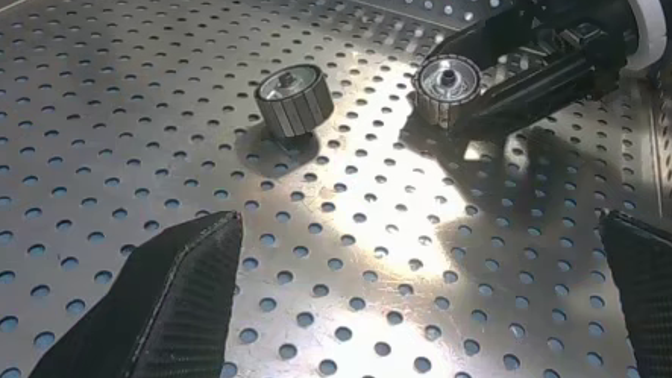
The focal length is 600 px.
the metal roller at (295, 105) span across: 0.033 m.
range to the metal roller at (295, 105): 0.276 m.
